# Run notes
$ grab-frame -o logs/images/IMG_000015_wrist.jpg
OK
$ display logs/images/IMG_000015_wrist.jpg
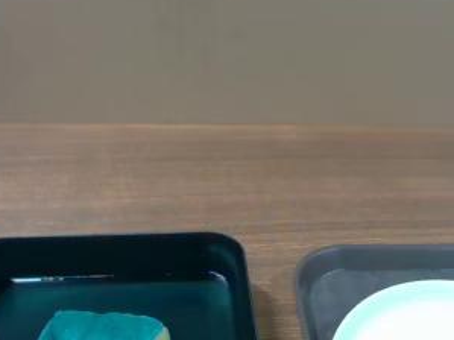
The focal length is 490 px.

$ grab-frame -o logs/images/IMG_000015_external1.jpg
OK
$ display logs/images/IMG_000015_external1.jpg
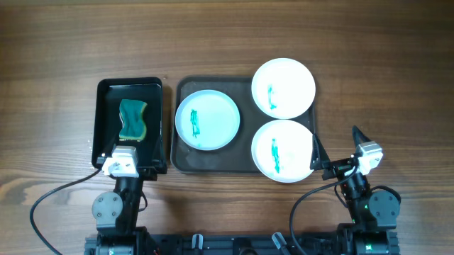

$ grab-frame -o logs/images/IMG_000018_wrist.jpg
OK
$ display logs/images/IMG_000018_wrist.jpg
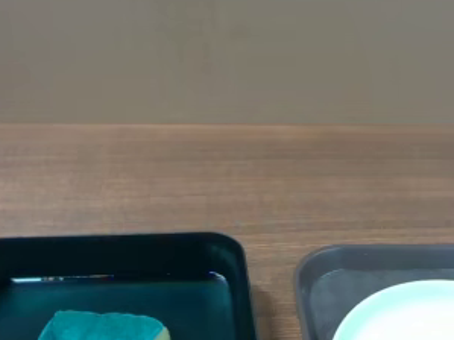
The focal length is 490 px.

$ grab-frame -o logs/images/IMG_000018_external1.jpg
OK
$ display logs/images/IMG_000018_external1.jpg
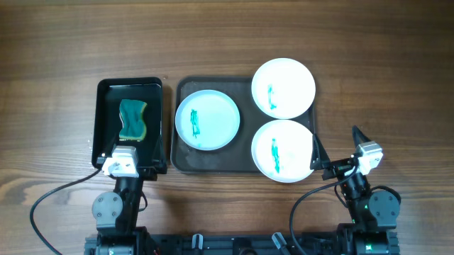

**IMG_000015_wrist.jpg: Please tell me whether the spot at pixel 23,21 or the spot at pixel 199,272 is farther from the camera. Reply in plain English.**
The spot at pixel 23,21 is the more distant one.

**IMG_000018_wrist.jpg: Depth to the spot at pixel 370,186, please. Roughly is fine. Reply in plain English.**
Depth: 49 centimeters.

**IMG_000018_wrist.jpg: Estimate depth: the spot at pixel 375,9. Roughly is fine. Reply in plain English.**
Roughly 55 centimeters from the viewpoint.

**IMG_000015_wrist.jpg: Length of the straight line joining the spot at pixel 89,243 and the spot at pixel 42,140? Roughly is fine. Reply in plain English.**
About 27 centimeters, straight-line.

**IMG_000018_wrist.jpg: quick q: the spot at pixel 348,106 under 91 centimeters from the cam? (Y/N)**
Y

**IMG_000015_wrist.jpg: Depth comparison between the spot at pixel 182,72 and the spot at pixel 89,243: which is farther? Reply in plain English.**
Farther: the spot at pixel 182,72

